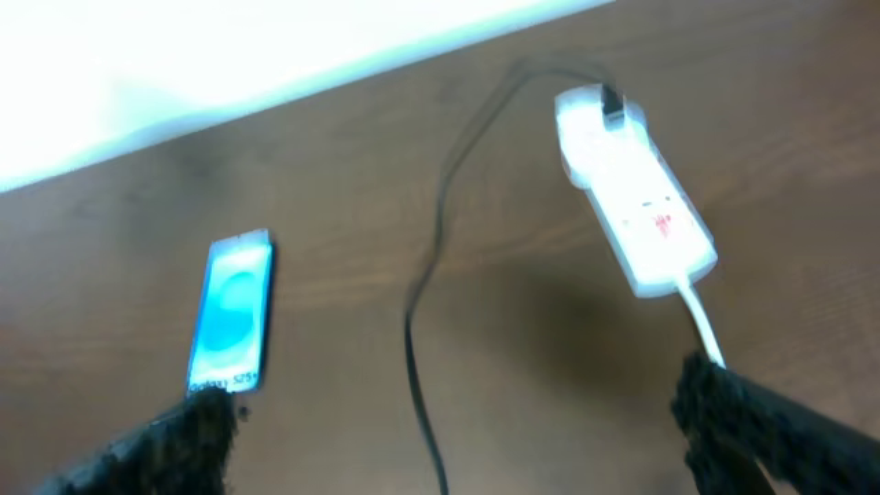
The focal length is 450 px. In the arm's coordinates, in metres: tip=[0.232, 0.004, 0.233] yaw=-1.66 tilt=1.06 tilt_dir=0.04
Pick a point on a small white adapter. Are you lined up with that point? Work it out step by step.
Small white adapter: at (615, 165)
Going straight down, the gripper lands: below the picture
Offset right in the picture ≈ 0.109 m
Offset up in the picture ≈ 0.253 m
Picture right, in the arm's axes = (cos(yaw), sin(yaw)) = (cos(-1.66), sin(-1.66)) = (-0.089, -0.996)
Picture up, in the arm's axes = (-sin(yaw), cos(yaw)) = (0.996, -0.089)
Move = offset right × picture right + offset up × picture up = 0.109 × (-0.089, -0.996) + 0.253 × (0.996, -0.089) = (0.242, -0.131) m
Target = tip + move = (0.232, 0.004) + (0.242, -0.131) = (0.474, -0.127) m
Length of the move = √(0.242² + (-0.131)²) = 0.275 m
Lined up (within 0.02 m)? 0.275 ≥ 0.02, so no
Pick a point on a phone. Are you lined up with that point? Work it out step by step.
Phone: at (230, 323)
Going straight down, the gripper lands: below the picture
Offset right in the picture ≈ -0.250 m
Offset up in the picture ≈ 0.152 m
Picture right, in the arm's axes = (cos(yaw), sin(yaw)) = (cos(-1.66), sin(-1.66)) = (-0.089, -0.996)
Picture up, in the arm's axes = (-sin(yaw), cos(yaw)) = (0.996, -0.089)
Move = offset right × picture right + offset up × picture up = -0.250 × (-0.089, -0.996) + 0.152 × (0.996, -0.089) = (0.174, 0.235) m
Target = tip + move = (0.232, 0.004) + (0.174, 0.235) = (0.406, 0.239) m
Length of the move = √(0.174² + 0.235²) = 0.292 m
Lined up (within 0.02 m)? 0.292 ≥ 0.02, so no
